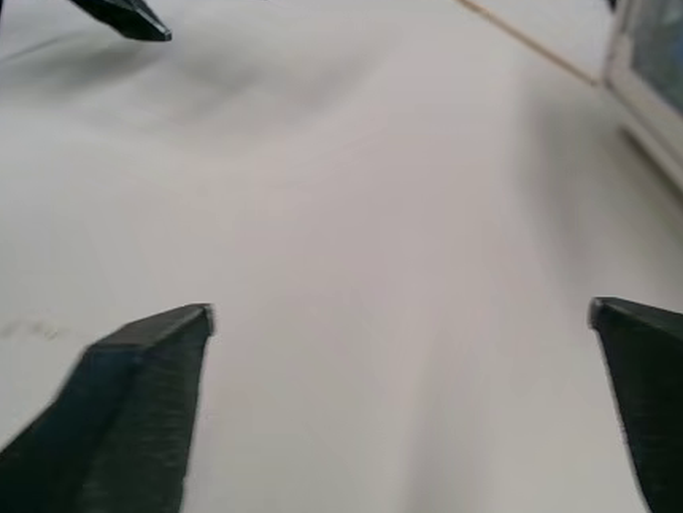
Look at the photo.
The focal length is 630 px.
What's the depth of pixel (102, 488) in this frame? Answer in centimeters. Leave out the unit. 6.1
Is pixel (617, 35) more remote from the camera than pixel (447, 426)? Yes
How far does the camera sit from pixel (180, 313)? Answer in centimeters. Leave out the unit. 9.4
If I'm looking through this camera, how far away is pixel (478, 29)? Answer in centimeters. Leave out the unit. 51.0
Find which of pixel (401, 493) and pixel (605, 261) lies farther from the camera. pixel (605, 261)
What distance is there between pixel (617, 35) and pixel (180, 313)? Answer in centimeters. Leave out the unit. 35.0
Distance, pixel (447, 426) to pixel (102, 488)? Answer in centimeters. Leave out the unit. 16.2
